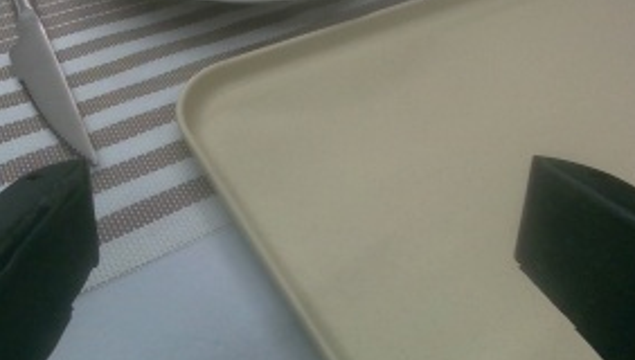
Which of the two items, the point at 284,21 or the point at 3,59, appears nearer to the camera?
the point at 3,59

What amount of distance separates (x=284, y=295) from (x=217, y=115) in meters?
0.092

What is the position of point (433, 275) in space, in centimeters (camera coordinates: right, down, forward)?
(3.9, 3.3, 17.8)

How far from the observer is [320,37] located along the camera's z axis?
0.241 m

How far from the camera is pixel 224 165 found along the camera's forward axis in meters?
0.195

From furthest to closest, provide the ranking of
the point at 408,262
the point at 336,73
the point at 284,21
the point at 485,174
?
the point at 284,21 → the point at 336,73 → the point at 485,174 → the point at 408,262

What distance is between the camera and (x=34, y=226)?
0.222 feet

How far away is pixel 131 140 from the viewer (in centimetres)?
20.0

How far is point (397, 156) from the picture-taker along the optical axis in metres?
0.210

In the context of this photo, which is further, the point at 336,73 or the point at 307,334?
the point at 336,73

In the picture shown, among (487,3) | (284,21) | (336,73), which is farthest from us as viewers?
(487,3)

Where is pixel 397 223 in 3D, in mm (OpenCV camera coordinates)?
(29, 16, 190)

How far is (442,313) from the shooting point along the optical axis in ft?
0.558

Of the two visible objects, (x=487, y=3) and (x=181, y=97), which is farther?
(x=487, y=3)

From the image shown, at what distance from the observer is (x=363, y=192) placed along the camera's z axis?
19.6 cm

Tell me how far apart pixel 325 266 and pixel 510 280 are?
0.064 metres

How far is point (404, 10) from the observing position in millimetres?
265

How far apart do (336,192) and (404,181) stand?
0.029 metres

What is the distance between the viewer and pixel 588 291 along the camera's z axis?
8.3 centimetres

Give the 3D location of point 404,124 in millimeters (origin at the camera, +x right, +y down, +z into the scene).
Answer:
(38, -25, 223)

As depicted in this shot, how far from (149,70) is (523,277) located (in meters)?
0.183

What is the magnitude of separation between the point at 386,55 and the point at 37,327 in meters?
0.217
